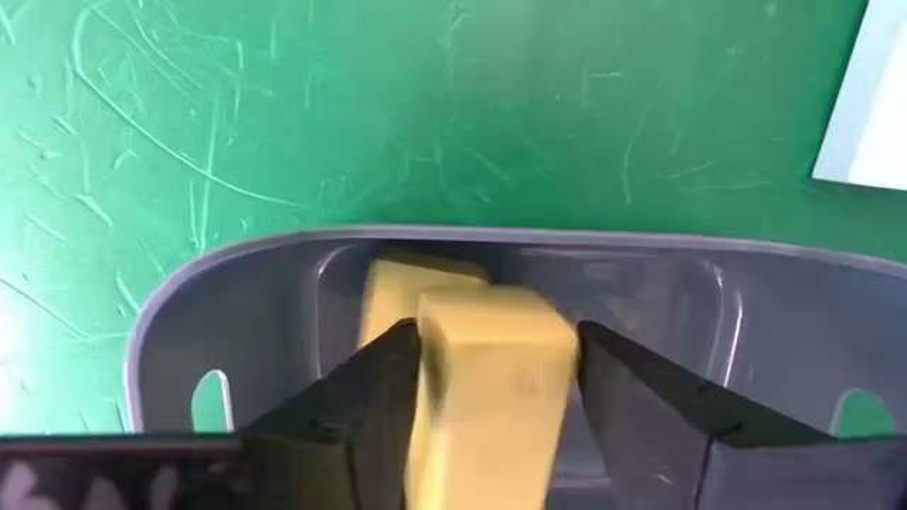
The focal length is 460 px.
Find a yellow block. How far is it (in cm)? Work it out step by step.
Location: (502, 346)
Edges: (431, 397), (566, 403)
Span in the image = sqrt((566 - 431)^2 + (403 - 397)^2) = 135 px
Physical span ≈ 2.9 cm
Distance = focal length * physical span / span in the image = 460 * 2.9 / 135 = 9.9 cm
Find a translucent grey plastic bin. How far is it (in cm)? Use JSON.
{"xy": [775, 316], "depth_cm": 14.0}
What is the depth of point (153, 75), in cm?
12.3
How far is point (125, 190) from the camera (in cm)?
13.1
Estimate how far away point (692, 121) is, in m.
0.128
